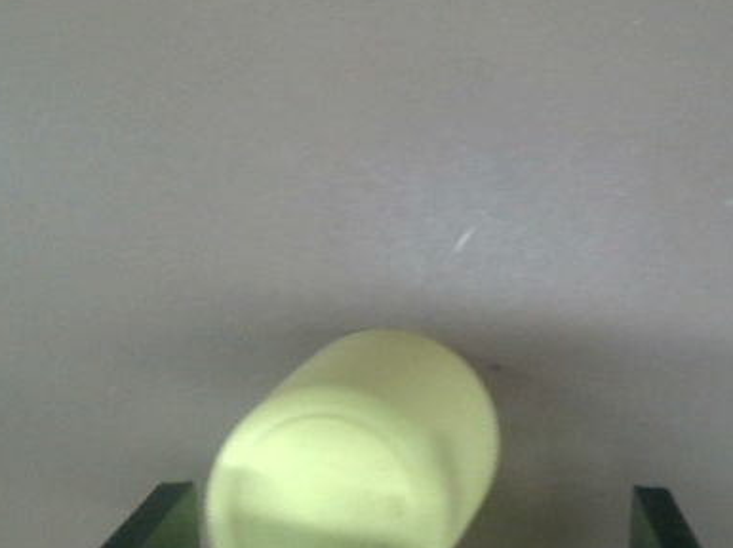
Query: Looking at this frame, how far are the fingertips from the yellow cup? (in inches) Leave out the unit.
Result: 0.7
